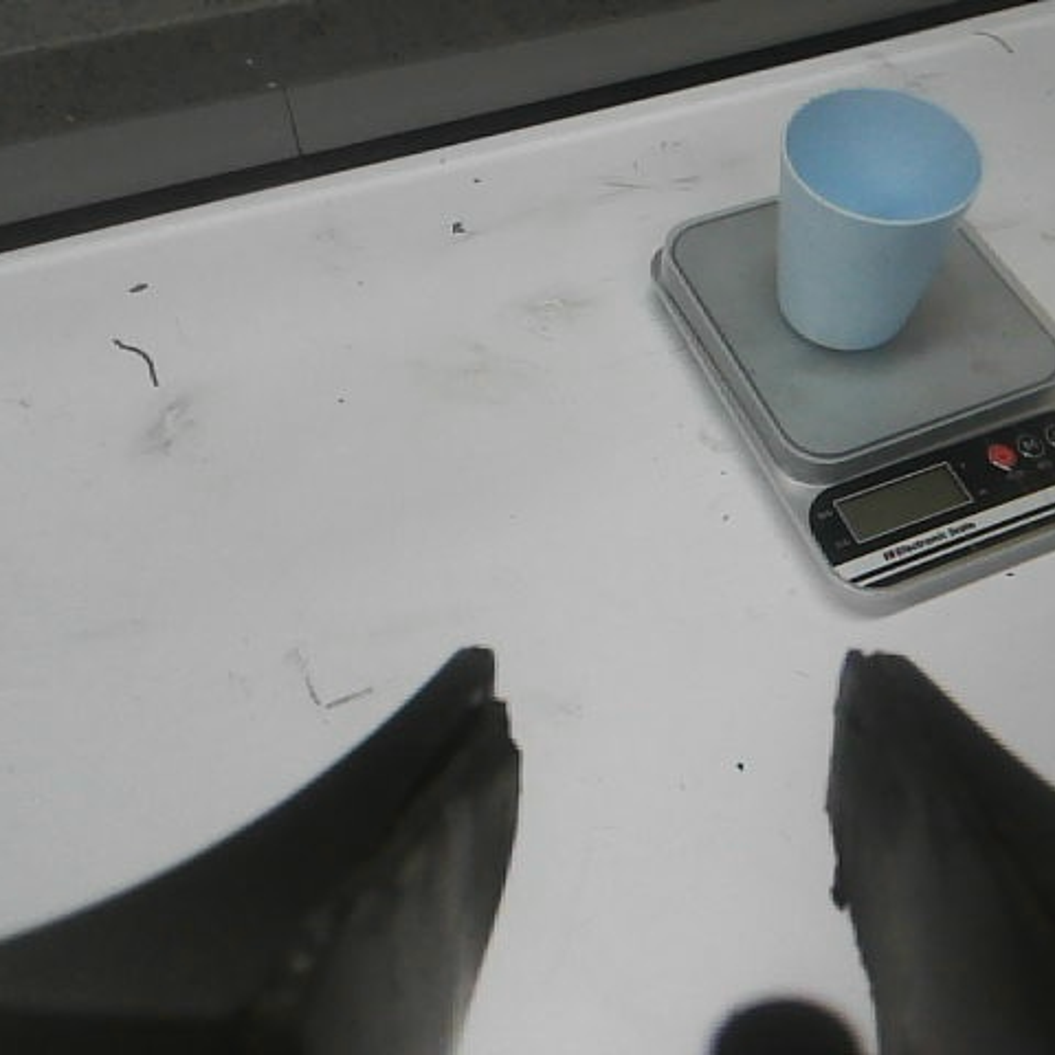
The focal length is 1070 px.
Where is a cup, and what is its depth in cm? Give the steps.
Location: (878, 181)
Edge pixels: (870, 346), (884, 91)
Size in the image = √((884 − 870)² + (346 − 91)²) = 255 px
Real size ≈ 9.8 cm
Distance = focal length × real size ÷ size in the image = 1070 × 9.8 ÷ 255 = 41.1 cm
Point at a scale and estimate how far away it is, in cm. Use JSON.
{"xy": [933, 460], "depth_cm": 44.2}
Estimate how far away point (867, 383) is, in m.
0.445
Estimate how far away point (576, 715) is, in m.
0.394
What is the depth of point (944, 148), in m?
0.414
